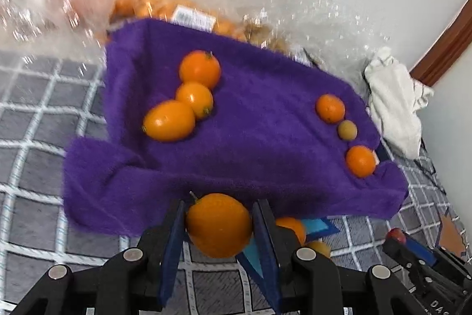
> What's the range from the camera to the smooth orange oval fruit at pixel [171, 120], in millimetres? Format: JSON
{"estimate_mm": 192}
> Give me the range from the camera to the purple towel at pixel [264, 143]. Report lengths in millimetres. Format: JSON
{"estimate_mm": 253}
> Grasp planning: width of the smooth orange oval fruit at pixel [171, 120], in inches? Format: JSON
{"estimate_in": 1.6}
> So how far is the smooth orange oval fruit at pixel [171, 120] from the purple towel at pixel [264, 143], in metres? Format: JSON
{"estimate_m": 0.104}
